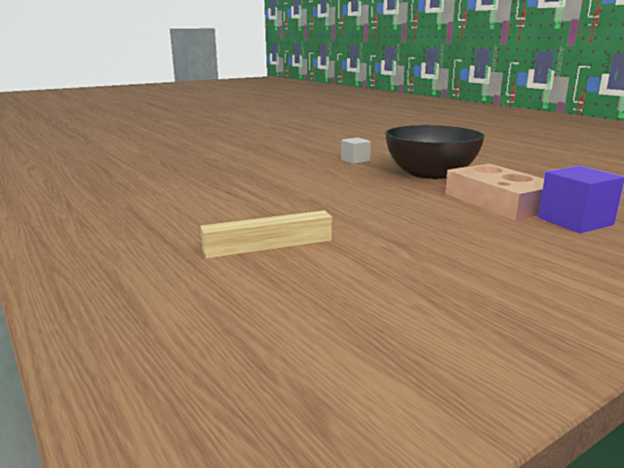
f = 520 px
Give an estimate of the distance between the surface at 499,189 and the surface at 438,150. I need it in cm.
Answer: 11.4 cm
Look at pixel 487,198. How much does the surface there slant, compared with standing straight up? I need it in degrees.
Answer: 0°
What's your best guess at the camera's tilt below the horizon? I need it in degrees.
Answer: 21°
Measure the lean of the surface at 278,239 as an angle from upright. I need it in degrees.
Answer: 0°
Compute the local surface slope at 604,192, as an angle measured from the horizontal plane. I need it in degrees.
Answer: 90°
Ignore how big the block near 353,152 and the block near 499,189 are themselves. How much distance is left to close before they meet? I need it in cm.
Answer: 18.0 cm
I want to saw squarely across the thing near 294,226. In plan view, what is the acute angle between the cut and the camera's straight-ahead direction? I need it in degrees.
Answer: 20°
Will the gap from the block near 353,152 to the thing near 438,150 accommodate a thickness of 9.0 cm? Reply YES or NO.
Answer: NO
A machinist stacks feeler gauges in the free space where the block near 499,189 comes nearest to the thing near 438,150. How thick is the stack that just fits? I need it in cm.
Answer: 2.3 cm
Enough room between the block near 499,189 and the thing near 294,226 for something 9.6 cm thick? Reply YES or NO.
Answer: YES
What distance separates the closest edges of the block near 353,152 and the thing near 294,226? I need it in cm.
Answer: 28.2 cm
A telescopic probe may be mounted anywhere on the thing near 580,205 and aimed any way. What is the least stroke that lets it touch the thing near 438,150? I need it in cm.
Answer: 13.1 cm
